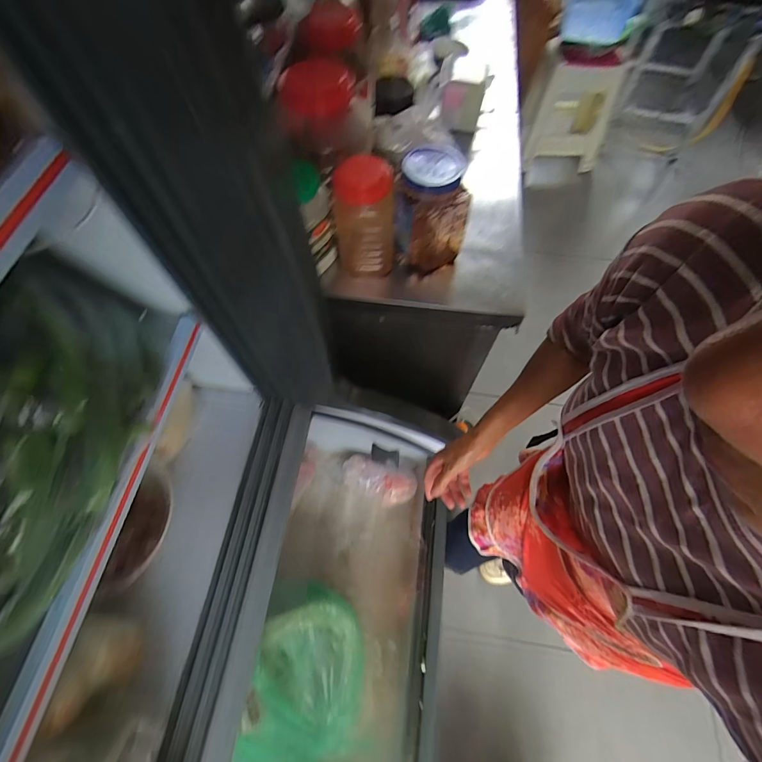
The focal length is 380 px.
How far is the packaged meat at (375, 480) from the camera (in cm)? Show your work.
Edges: (342, 467), (416, 492)
Real size ≈ 18.2 cm
Size in pixels = √((416 − 342)² + (492 − 467)²) = 78 px
Depth = focal length × real size ÷ size in pixels = 380 × 18.2 ÷ 78 = 88.7 cm
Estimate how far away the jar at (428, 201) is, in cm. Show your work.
Edges: (435, 144), (430, 274)
Real size ≈ 23.9 cm
Size in pixels = √((435 − 430)² + (274 − 144)²) = 130 px
Depth = focal length × real size ÷ size in pixels = 380 × 23.9 ÷ 130 = 69.9 cm
